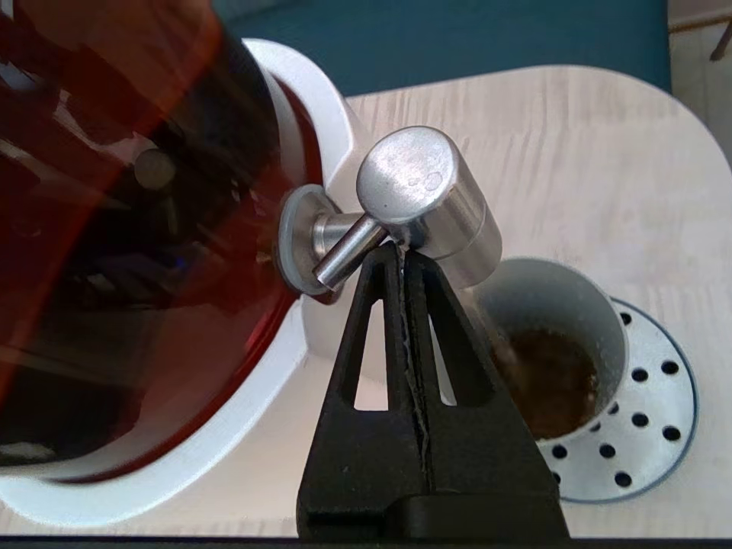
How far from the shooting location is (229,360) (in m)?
0.142

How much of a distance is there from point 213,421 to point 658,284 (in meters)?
0.299

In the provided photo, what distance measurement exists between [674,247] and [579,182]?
79 millimetres

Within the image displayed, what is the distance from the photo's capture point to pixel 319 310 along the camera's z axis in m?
0.147

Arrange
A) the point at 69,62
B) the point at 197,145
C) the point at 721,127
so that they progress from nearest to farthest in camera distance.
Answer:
the point at 69,62 < the point at 197,145 < the point at 721,127

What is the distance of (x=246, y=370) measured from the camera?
0.469 feet

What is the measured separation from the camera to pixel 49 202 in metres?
0.103

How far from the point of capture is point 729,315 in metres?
0.300

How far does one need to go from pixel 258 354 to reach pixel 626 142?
1.100ft

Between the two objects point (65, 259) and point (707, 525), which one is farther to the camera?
point (707, 525)

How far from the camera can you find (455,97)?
449mm

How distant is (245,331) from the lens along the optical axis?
143 millimetres

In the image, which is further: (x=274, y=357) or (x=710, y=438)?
(x=710, y=438)

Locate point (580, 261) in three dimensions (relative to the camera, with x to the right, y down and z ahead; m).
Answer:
(0.151, -0.009, 0.351)

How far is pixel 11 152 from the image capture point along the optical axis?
9.6 centimetres

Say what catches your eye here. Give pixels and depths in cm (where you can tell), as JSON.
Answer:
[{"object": "cup", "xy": [553, 336]}, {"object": "dispenser tap", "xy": [427, 200]}, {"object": "drip tray", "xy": [656, 405], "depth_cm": 25.9}]

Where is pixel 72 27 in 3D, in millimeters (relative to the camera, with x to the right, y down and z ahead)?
(-61, -51, 100)

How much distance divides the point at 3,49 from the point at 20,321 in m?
0.056
